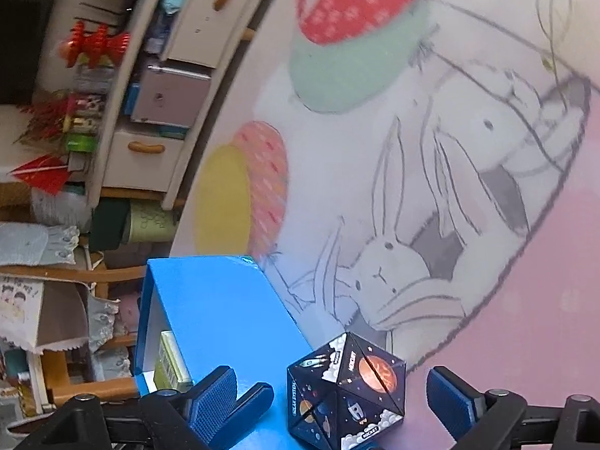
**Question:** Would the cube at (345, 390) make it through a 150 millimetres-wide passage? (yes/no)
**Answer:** yes

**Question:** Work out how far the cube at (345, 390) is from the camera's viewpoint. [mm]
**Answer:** 184

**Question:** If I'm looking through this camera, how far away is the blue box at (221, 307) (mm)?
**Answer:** 266

